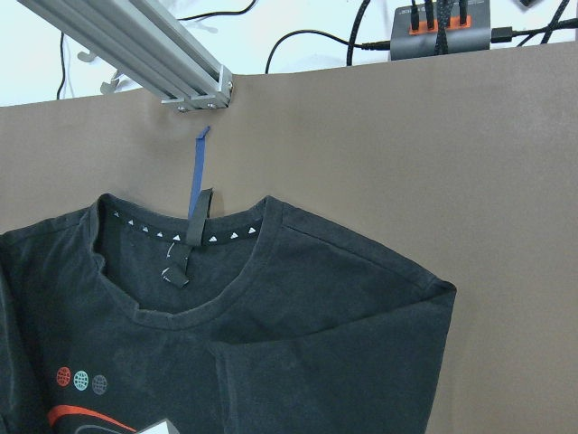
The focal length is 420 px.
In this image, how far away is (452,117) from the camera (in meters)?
0.32

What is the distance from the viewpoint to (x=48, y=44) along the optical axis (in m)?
0.68

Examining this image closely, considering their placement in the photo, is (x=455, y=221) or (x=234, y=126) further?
(x=234, y=126)

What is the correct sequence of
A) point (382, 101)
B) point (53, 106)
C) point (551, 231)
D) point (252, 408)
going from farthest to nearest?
point (53, 106), point (382, 101), point (252, 408), point (551, 231)

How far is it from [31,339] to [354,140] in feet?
1.26

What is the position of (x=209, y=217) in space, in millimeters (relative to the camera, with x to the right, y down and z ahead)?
(-75, 2, 385)

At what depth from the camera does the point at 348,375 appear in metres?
0.31

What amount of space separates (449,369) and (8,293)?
0.45 meters

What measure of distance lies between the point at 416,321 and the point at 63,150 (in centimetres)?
41.3

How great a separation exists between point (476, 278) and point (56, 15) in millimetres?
338

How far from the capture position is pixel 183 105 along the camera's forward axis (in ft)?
1.30

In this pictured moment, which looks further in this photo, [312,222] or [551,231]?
[312,222]

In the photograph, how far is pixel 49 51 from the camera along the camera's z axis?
673mm

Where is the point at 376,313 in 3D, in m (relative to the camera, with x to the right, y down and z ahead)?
(0.065, 0.073, 0.313)

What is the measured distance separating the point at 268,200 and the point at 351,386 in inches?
6.25

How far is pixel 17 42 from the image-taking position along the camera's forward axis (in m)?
0.71

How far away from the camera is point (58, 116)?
1.581ft

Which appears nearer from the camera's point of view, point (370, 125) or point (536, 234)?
point (536, 234)

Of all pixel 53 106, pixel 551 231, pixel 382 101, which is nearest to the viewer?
pixel 551 231

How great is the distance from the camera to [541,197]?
29.2cm

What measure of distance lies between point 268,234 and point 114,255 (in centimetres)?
17.2

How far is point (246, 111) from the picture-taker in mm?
390

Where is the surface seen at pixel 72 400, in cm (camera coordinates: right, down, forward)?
(-20.8, 17.6, 39.8)
